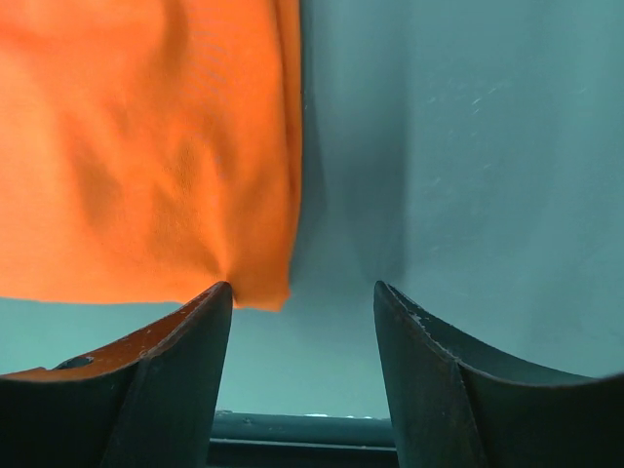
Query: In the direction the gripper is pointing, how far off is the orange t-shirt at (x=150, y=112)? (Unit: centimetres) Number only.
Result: 2.2
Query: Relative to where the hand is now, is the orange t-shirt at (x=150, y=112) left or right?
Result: left
